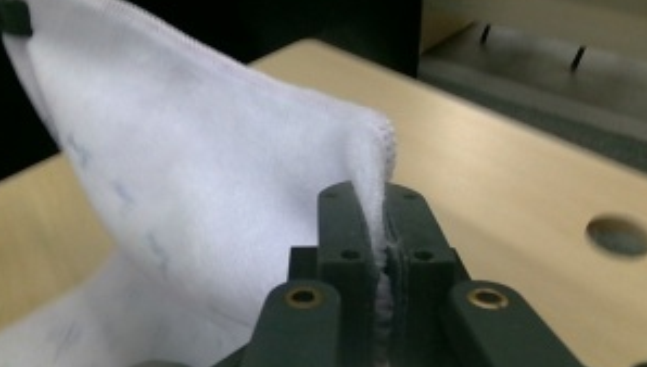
<question>What's the depth of the surface at column 324, row 289 in this frame?
[a] 11.1cm [b] 2.9cm [c] 7.1cm [d] 4.6cm</question>
<answer>c</answer>
<question>Depth of the surface at column 337, row 64 from the viewer?
[a] 200.1cm [b] 70.1cm [c] 118.4cm [d] 41.4cm</question>
<answer>b</answer>
<question>Tell me the distance from the viewpoint to the surface at column 161, row 320.
[a] 20.1cm [b] 75.6cm [c] 39.0cm</question>
<answer>c</answer>
